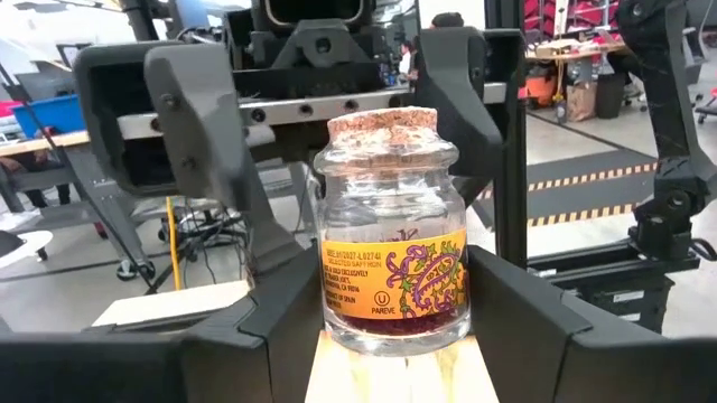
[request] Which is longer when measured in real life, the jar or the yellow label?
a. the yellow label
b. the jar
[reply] b
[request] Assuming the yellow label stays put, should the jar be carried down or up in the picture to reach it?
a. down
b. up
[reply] a
